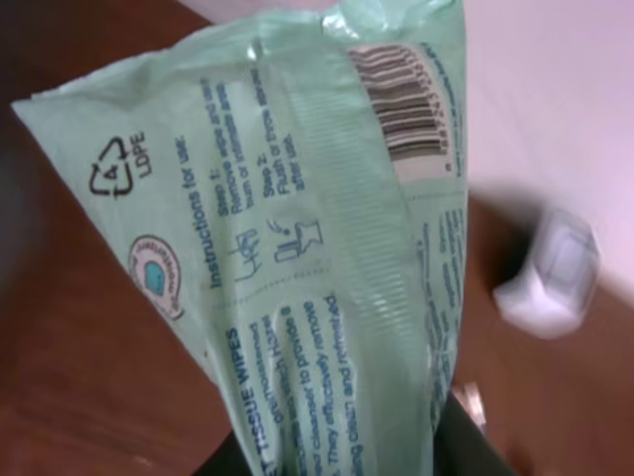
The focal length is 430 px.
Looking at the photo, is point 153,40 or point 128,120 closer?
point 128,120

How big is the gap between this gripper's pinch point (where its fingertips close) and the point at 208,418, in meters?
0.323

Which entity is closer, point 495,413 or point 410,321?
point 410,321

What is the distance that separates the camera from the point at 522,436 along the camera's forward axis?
482 millimetres

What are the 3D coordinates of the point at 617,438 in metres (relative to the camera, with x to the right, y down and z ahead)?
(0.404, 0.270, 0.534)

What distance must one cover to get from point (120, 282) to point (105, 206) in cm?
34.6

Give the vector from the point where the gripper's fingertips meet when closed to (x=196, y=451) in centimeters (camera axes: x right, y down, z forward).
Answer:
(-10.8, 14.4, 27.1)

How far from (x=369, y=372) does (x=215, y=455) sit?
0.025 meters

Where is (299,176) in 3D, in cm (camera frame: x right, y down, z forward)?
(-0.3, -1.0, 7.0)

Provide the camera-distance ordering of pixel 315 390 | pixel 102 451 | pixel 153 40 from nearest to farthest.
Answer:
pixel 315 390, pixel 102 451, pixel 153 40

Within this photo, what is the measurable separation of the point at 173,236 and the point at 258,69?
0.035 m

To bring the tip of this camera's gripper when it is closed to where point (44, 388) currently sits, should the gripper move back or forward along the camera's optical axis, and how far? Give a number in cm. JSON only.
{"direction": "forward", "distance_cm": 25.0}

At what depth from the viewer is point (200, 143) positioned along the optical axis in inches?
2.85

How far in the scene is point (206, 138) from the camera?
0.073 m

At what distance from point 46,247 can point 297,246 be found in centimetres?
37.8

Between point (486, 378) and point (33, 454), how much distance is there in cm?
43.6

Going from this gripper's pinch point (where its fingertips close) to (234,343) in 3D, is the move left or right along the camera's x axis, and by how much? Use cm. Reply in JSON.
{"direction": "left", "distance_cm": 2.0}

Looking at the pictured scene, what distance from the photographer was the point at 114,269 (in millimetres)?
388

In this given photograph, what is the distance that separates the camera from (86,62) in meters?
0.436

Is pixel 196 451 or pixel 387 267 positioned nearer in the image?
pixel 387 267

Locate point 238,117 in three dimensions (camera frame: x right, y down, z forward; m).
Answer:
(-0.013, -0.021, 0.074)

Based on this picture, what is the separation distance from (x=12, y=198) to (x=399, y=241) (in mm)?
407

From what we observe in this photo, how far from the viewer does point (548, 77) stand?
0.394 m

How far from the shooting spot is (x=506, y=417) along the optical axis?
1.584ft

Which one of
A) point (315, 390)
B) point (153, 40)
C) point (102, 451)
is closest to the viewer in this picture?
point (315, 390)

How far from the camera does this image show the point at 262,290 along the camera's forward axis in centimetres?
6.5

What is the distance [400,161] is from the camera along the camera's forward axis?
73 mm
